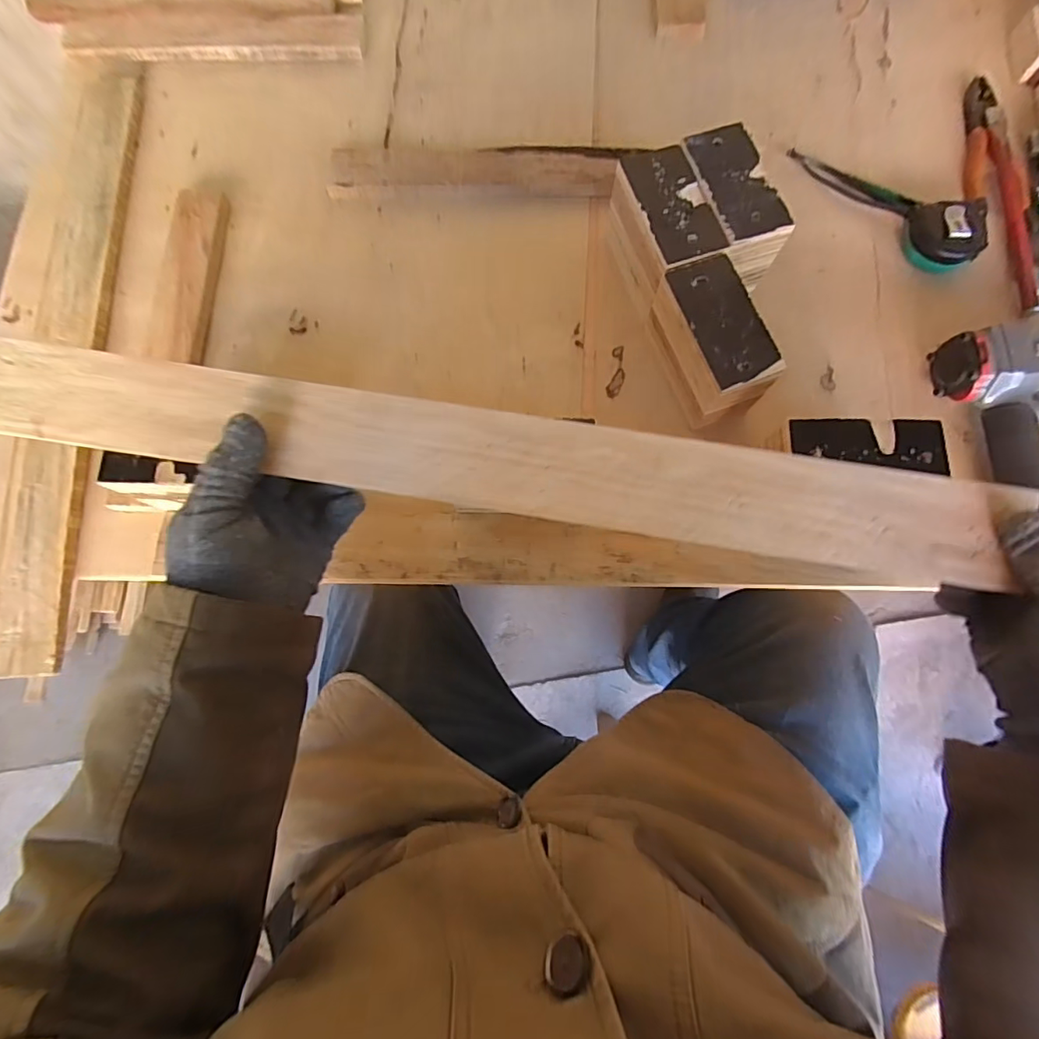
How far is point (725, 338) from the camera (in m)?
0.438
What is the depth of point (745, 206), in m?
0.467
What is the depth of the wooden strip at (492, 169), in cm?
56.1
